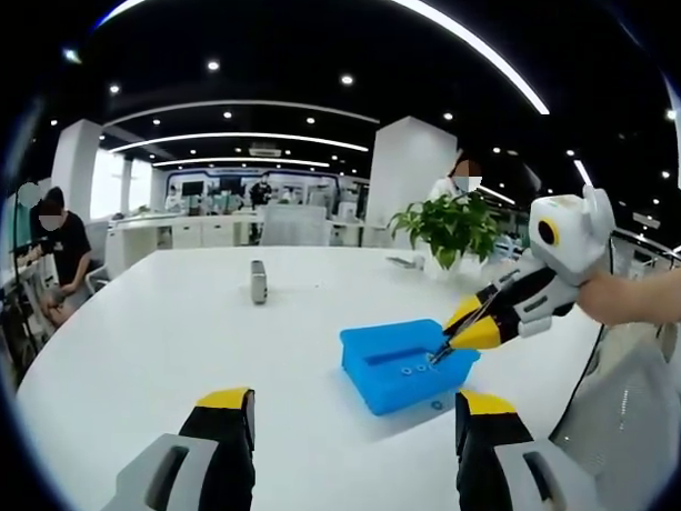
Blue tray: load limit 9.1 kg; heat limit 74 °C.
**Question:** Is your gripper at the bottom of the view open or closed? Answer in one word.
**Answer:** Open

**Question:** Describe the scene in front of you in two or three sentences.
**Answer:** You are over a white table in a bright office with a dark ceiling and curved strip lights. On the table are a blue tray with small rings in it, a small grey object and a leafy green plant, while a hand-held gripper with yellow-and-black fingers reaches into the tray from the right. People and more desks can be seen in the background.

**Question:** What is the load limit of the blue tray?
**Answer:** The blue tray's load limit is 9.1 kg.

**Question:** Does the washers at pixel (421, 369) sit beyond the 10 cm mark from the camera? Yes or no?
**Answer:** Yes

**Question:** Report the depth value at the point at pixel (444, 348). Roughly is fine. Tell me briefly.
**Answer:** 19 cm from the camera.

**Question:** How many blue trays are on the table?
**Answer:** There is one blue tray on the table.

